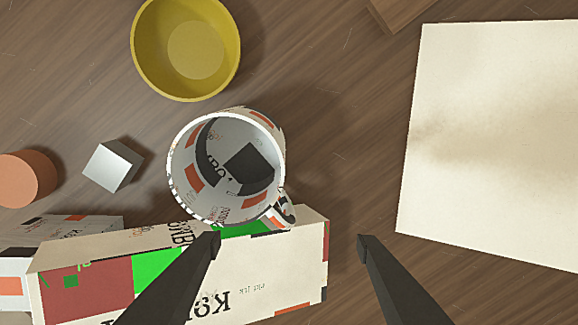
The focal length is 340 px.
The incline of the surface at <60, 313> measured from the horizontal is 26 degrees.
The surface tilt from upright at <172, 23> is 52 degrees.
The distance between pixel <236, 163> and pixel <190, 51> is 0.099m.
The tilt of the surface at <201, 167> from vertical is 1 degree.
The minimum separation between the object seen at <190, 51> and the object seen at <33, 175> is 0.121m.
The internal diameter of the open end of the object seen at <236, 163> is 0.067m.
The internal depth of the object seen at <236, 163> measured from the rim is 0.088m.
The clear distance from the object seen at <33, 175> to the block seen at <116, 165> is 0.038m.
